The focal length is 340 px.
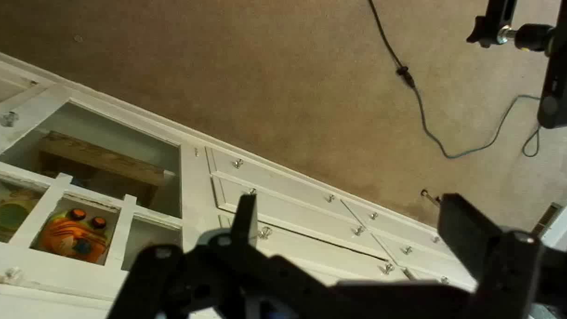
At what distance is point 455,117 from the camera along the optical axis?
1641 mm

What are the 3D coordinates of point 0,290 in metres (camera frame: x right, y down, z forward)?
(-0.349, 0.162, 0.423)

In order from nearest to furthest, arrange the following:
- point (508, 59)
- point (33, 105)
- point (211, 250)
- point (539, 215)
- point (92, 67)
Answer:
point (211, 250)
point (33, 105)
point (92, 67)
point (508, 59)
point (539, 215)

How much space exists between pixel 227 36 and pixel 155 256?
1262 millimetres

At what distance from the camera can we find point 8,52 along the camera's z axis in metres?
1.138

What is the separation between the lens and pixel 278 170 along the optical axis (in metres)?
1.374

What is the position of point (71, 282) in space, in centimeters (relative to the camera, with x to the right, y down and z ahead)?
(-29.4, 17.2, 47.6)

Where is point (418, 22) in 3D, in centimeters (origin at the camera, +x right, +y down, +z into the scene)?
(55.9, -56.7, 141.3)

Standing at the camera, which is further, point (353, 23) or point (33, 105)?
point (353, 23)

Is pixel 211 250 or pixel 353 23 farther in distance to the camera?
pixel 353 23

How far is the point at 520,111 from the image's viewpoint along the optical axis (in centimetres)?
172.9

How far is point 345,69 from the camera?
141.6 centimetres

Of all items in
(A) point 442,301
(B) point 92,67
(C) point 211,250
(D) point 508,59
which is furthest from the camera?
(D) point 508,59

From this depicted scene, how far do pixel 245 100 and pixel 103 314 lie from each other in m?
1.013

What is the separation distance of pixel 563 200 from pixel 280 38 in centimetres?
202.8

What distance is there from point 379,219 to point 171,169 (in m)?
0.863

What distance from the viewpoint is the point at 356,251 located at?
3.427 ft

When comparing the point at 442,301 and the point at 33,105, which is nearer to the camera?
the point at 442,301

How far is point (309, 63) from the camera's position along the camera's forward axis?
54.01 inches

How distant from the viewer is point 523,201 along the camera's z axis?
1.996 meters

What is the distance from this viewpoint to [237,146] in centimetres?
143.3

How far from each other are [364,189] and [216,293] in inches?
63.91

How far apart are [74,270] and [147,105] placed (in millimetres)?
894
